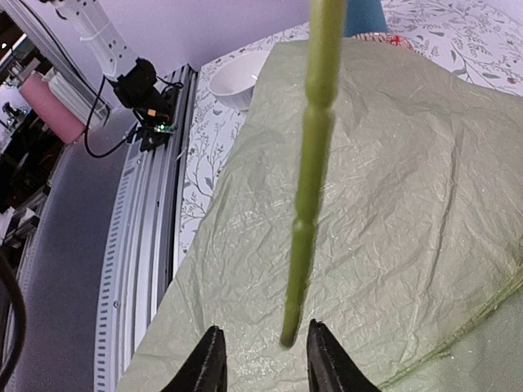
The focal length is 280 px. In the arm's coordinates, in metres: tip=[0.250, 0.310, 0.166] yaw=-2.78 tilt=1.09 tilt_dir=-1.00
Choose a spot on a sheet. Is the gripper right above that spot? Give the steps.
Sheet: pixel (418, 248)
Going straight down, the gripper lands at: (335, 349)
Gap right in the picture ≈ 0.090 m
Gap up in the picture ≈ 0.076 m
Picture right, in the arm's axes = (cos(yaw), sin(yaw)) = (cos(-2.78), sin(-2.78)) = (-0.935, -0.354)
Picture up, in the arm's axes = (-sin(yaw), cos(yaw)) = (0.354, -0.935)
Move = gap right · picture right + gap up · picture up = 0.090 · (-0.935, -0.354) + 0.076 · (0.354, -0.935) = (-0.057, -0.103) m
Target = tip + move = (0.250, 0.310) + (-0.057, -0.103) = (0.193, 0.207) m
Length of the move = √((-0.057)² + (-0.103)²) = 0.118 m
Lined up (within 0.02 m)? 0.118 ≥ 0.02, so no
